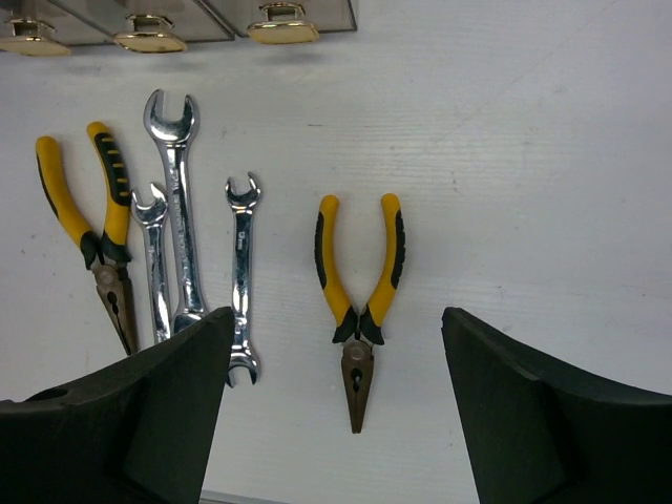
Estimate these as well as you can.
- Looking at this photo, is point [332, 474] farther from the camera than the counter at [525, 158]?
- Yes
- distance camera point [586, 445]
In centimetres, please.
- I'd say 6.3 cm.
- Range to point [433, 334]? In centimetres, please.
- Approximately 27.3 cm.
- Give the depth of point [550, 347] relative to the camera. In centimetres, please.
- Its depth is about 26.3 cm.
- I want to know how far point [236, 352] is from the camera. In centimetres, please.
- About 29.3 cm.
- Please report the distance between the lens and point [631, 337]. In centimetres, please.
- 25.5 cm or so.
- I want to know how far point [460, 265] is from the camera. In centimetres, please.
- Depth: 26.5 cm.
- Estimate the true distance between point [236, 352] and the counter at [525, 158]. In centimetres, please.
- Around 23.1 cm, point to point.
